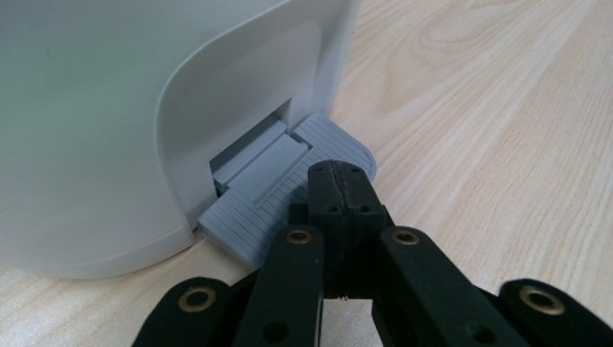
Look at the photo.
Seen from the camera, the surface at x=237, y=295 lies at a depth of 60 mm.
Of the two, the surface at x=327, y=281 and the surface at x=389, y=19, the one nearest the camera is the surface at x=327, y=281.
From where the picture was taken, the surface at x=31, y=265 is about 85 mm away.
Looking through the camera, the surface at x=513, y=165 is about 153 mm away.
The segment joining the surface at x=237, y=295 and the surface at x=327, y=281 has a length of 27 mm.
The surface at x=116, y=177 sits 65 mm from the camera.
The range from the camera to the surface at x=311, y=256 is 65 mm.
